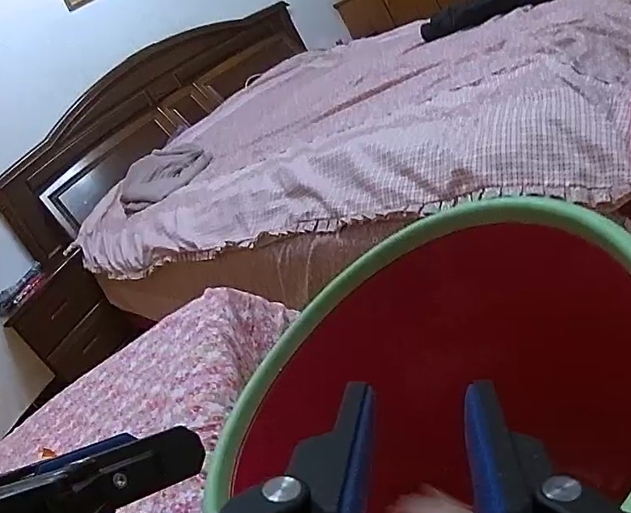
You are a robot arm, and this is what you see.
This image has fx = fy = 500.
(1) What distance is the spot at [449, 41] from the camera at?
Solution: 130.5 centimetres
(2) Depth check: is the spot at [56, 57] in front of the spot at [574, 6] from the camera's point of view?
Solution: no
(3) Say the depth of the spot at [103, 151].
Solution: 222.1 centimetres
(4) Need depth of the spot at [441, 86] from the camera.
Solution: 87.7 centimetres
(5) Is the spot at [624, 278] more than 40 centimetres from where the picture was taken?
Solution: no
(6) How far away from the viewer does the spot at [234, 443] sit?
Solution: 26.1 centimetres
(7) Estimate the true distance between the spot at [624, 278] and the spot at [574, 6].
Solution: 104.3 centimetres
